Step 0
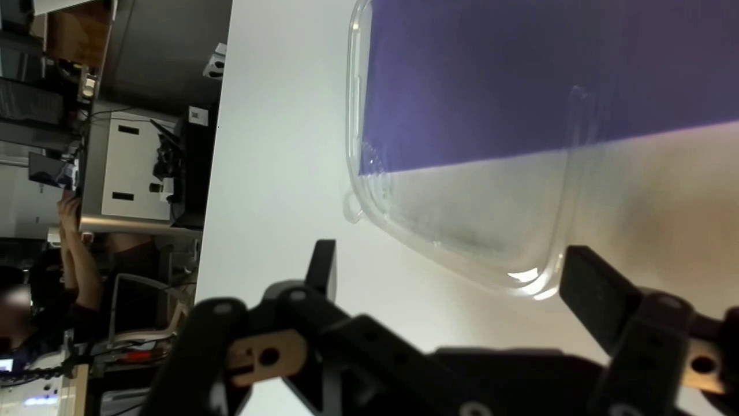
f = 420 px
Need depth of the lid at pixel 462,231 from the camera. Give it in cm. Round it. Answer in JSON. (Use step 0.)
{"result_cm": 23}
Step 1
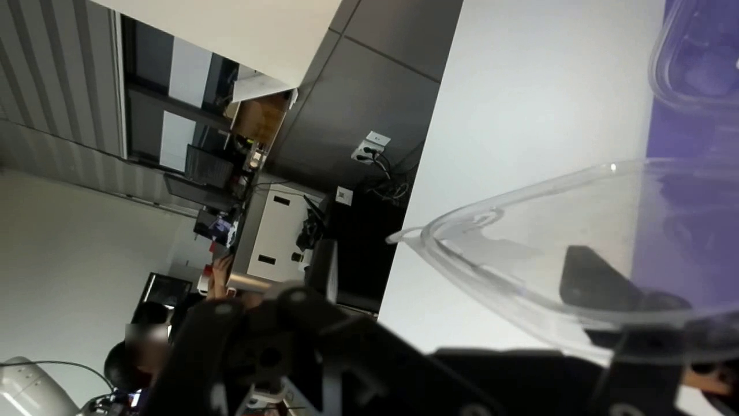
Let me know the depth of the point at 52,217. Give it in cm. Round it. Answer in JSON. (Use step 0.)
{"result_cm": 333}
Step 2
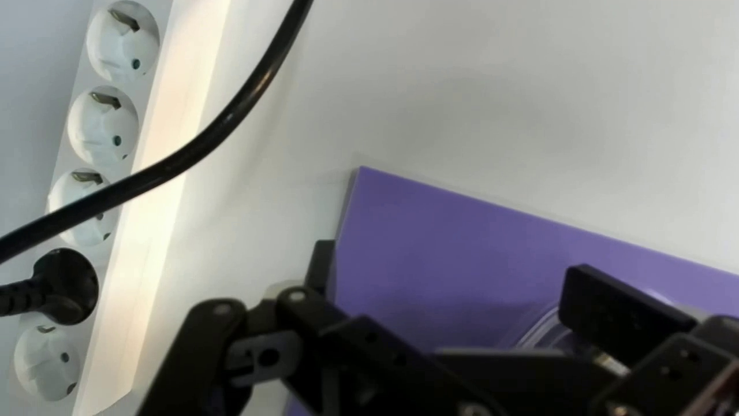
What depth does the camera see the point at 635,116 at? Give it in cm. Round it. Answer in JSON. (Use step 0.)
{"result_cm": 17}
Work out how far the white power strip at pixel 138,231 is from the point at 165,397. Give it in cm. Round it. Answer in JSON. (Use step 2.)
{"result_cm": 16}
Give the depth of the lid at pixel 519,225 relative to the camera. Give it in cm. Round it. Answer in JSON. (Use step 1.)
{"result_cm": 39}
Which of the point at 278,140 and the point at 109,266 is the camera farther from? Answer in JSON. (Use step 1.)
{"result": "point at 109,266"}
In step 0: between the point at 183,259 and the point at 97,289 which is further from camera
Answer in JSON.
{"result": "point at 183,259"}
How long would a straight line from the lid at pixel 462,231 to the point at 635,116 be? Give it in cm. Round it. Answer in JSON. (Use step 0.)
{"result_cm": 10}
